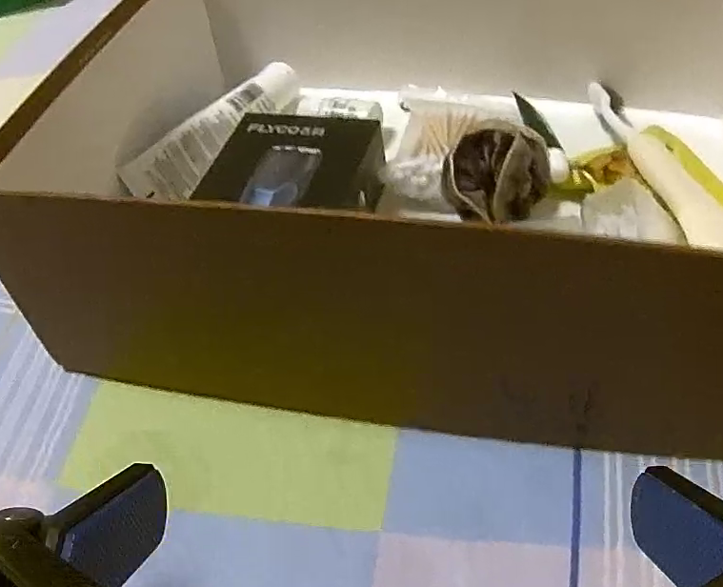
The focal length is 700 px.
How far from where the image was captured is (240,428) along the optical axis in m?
0.30

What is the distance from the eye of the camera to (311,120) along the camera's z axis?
36.8 centimetres

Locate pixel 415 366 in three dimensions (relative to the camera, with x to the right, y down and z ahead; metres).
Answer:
(0.019, 0.026, 0.256)

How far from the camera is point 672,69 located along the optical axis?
0.39m

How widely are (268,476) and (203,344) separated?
6.0cm

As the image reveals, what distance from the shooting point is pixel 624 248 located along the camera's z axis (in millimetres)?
188

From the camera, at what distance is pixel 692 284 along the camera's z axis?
19.2cm

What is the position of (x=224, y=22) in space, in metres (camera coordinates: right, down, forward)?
(-0.091, -0.177, 0.439)

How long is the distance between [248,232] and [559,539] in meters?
0.16

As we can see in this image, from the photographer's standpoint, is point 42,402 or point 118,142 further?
point 118,142

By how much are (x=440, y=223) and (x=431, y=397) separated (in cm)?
9.0

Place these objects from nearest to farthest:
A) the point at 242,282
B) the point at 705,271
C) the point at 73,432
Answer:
the point at 705,271, the point at 242,282, the point at 73,432

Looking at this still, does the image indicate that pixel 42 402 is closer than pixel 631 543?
No

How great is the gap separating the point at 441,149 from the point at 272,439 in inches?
6.88

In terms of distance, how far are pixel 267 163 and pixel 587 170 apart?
0.548ft

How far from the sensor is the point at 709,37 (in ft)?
1.18

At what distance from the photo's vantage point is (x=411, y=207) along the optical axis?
375 millimetres

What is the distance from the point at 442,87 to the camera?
0.44 metres

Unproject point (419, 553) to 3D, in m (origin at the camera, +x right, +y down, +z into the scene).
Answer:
(0.021, 0.097, 0.255)

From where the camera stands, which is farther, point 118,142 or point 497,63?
point 497,63

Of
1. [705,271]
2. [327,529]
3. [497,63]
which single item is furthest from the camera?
[497,63]

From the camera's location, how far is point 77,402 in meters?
0.32

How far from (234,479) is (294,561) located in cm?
4.6
